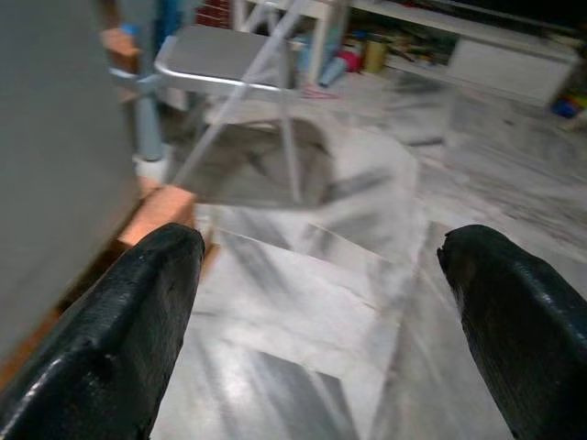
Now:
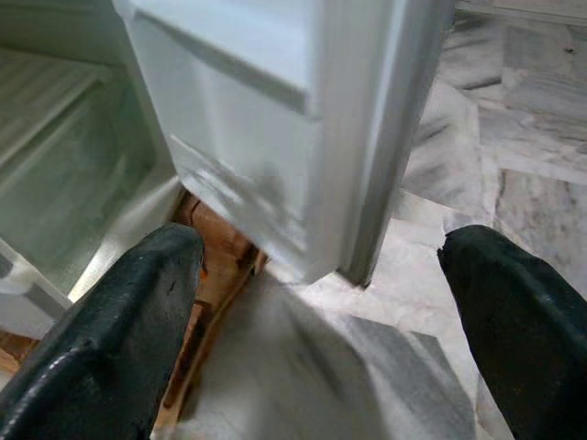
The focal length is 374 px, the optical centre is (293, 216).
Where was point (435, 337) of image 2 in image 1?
[338, 379]
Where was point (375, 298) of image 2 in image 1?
[287, 335]
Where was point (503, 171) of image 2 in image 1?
[433, 224]
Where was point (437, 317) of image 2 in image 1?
[343, 359]
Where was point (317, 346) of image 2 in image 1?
[220, 379]
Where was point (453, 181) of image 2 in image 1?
[384, 229]
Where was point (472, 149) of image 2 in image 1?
[407, 201]
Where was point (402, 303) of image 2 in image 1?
[312, 343]
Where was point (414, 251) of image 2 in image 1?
[333, 292]
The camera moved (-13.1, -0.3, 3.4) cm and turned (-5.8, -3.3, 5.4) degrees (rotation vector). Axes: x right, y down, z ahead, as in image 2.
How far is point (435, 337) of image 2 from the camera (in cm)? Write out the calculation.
Match in image 1: (338, 379)
Lens distortion: small
Corrected for the turn = (338, 379) rotated by (5.8, 3.3, -5.4) degrees = (371, 331)
Disparity in x = 371 - 435 = -64 px
Pixels from centre = 371 - 293 = 78 px
Depth = (focal length * move right - pixels from centre * move ahead) / disparity = (374 * (-13.1) - 78 * 3.4) / (-64) = (-4899.4 - 265.2) / (-64) = -5164.6 / (-64) = 80.7 cm
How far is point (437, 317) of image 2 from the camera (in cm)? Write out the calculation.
Match in image 1: (343, 359)
Lens distortion: small
Corrected for the turn = (343, 359) rotated by (5.8, 3.3, -5.4) degrees = (374, 312)
Disparity in x = 374 - 437 = -63 px
Pixels from centre = 374 - 293 = 81 px
Depth = (focal length * move right - pixels from centre * move ahead) / disparity = (374 * (-13.1) - 81 * 3.4) / (-63) = (-4899.4 - 275.4) / (-63) = -5174.8 / (-63) = 82.1 cm
